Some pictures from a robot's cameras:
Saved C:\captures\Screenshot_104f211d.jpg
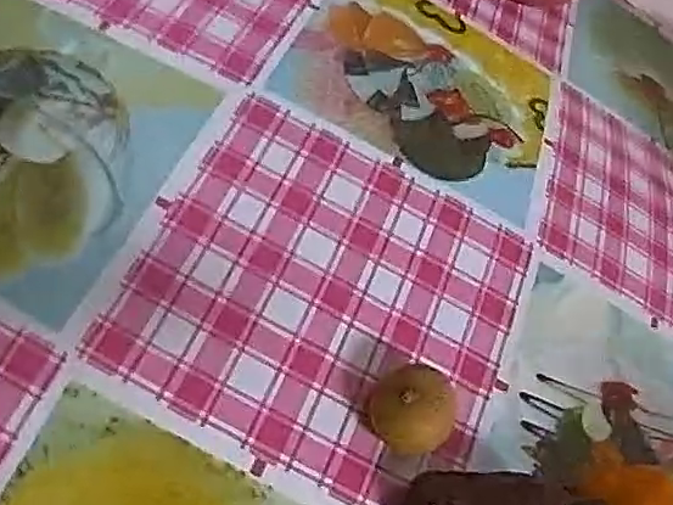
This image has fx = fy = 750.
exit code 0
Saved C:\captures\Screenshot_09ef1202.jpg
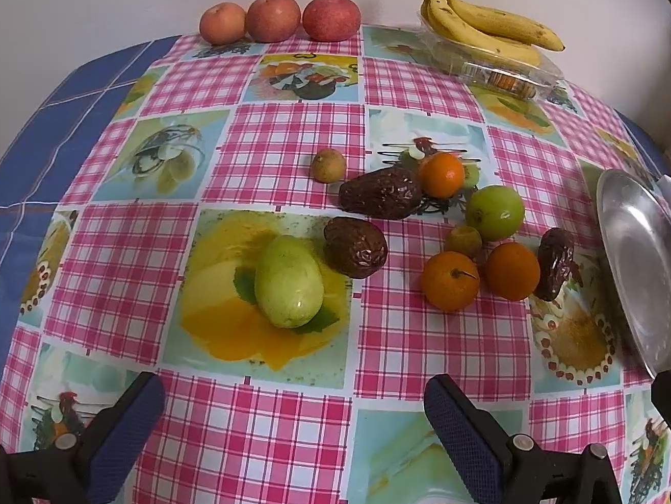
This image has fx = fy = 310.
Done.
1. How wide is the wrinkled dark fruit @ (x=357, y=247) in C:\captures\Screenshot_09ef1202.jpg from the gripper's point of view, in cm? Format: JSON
{"value_cm": 3.7}
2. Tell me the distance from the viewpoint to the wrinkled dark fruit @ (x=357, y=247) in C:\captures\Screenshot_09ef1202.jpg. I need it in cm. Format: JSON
{"value_cm": 17.3}
